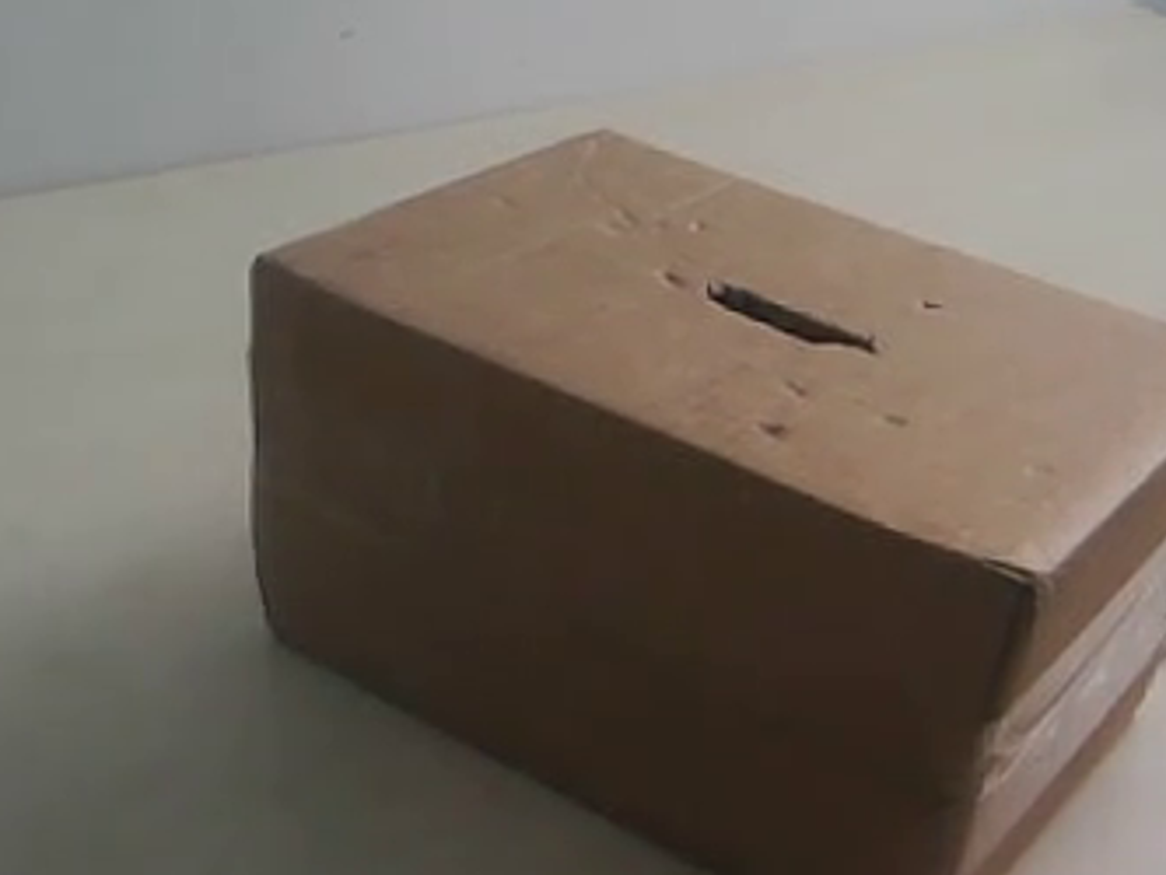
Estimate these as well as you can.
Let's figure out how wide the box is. roughly 22.7 centimetres
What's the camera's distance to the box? roughly 33.6 centimetres
